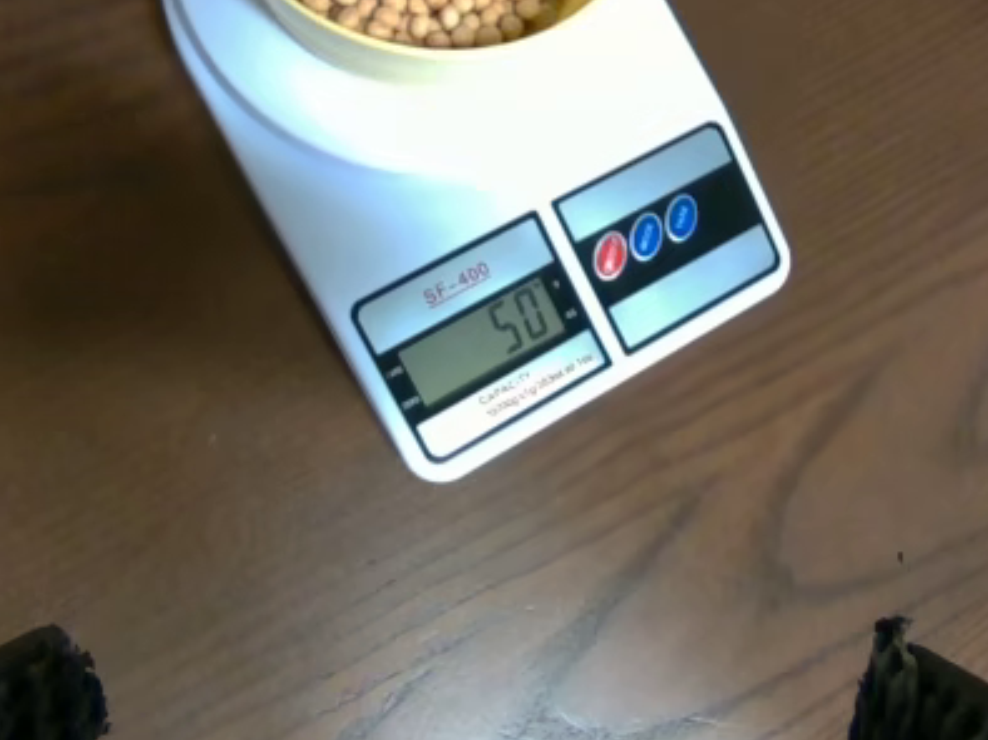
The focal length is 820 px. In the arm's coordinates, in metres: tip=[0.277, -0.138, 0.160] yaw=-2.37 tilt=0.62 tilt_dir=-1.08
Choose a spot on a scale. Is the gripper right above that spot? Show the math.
Scale: at (522, 222)
Going straight down, the gripper lands at: (375, 580)
Offset right in the image ≈ 0.040 m
Offset up in the image ≈ 0.112 m
Image right, in the arm's axes = (cos(yaw), sin(yaw)) = (cos(-2.37), sin(-2.37)) = (-0.717, -0.697)
Image up, in the arm's axes = (-sin(yaw), cos(yaw)) = (0.697, -0.717)
Move = offset right × image right + offset up × image up = 0.040 × (-0.717, -0.697) + 0.112 × (0.697, -0.717) = (0.049, -0.108) m
New position = tip + move = (0.277, -0.138) + (0.049, -0.108) = (0.326, -0.246) m
Length of the move = √(0.049² + (-0.108)²) = 0.119 m
Lined up (within 0.02 m)? 0.119 ≥ 0.02, so no
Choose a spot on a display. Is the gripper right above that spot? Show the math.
Display: at (512, 322)
Going straight down, the gripper lands at: (375, 580)
Offset right in the image ≈ 0.039 m
Offset up in the image ≈ 0.080 m
Image right, in the arm's axes = (cos(yaw), sin(yaw)) = (cos(-2.37), sin(-2.37)) = (-0.717, -0.697)
Image up, in the arm's axes = (-sin(yaw), cos(yaw)) = (0.697, -0.717)
Move = offset right × image right + offset up × image up = 0.039 × (-0.717, -0.697) + 0.080 × (0.697, -0.717) = (0.028, -0.085) m
New position = tip + move = (0.277, -0.138) + (0.028, -0.085) = (0.305, -0.223) m
Length of the move = √(0.028² + (-0.085)²) = 0.089 m
Lined up (within 0.02 m)? 0.089 ≥ 0.02, so no
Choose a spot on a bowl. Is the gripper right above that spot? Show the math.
Bowl: at (389, 61)
Going straight down, the gripper lands at: (375, 580)
Offset right in the image ≈ -0.006 m
Offset up in the image ≈ 0.130 m
Image right, in the arm's axes = (cos(yaw), sin(yaw)) = (cos(-2.37), sin(-2.37)) = (-0.717, -0.697)
Image up, in the arm's axes = (-sin(yaw), cos(yaw)) = (0.697, -0.717)
Move = offset right × image right + offset up × image up = -0.006 × (-0.717, -0.697) + 0.130 × (0.697, -0.717) = (0.095, -0.089) m
New position = tip + move = (0.277, -0.138) + (0.095, -0.089) = (0.372, -0.227) m
Length of the move = √(0.095² + (-0.089)²) = 0.130 m
Lined up (within 0.02 m)? 0.130 ≥ 0.02, so no
